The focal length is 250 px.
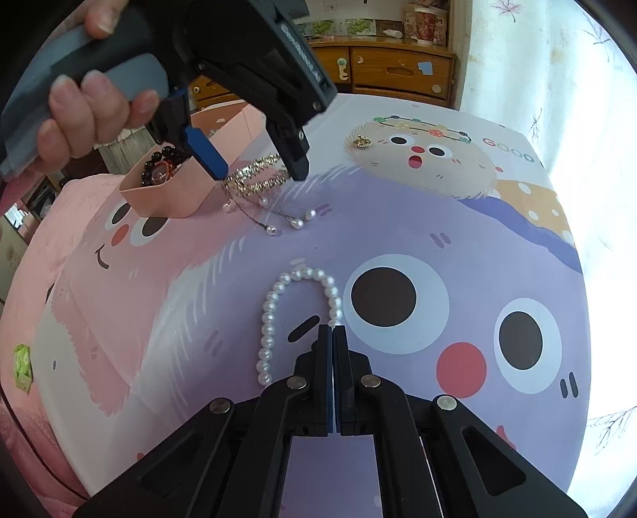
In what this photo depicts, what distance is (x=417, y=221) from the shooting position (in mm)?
180

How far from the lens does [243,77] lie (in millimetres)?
89

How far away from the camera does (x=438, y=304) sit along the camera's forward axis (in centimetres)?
14.4

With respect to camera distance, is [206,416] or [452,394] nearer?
[206,416]

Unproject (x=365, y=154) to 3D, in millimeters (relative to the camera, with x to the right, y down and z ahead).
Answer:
(38, -127, 234)

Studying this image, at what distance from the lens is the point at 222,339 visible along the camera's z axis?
146 mm

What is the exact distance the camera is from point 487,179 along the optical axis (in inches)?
8.03

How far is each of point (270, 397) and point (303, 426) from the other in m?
0.01

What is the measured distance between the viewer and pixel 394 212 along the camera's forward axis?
187 millimetres

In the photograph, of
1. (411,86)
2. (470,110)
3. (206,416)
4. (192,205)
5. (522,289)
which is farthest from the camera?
(411,86)

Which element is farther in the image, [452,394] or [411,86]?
[411,86]

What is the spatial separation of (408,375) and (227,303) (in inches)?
4.96

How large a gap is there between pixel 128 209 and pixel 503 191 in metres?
0.47

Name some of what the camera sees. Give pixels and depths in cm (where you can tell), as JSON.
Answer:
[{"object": "white pearl bracelet", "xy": [275, 315]}, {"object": "wooden dresser", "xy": [398, 72], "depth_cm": 58.8}]

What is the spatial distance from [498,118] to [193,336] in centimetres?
60.8

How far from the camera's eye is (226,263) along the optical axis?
17.7cm

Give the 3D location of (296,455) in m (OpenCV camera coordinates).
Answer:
(-0.018, 0.099, 0.107)

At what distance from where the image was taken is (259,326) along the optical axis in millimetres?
149
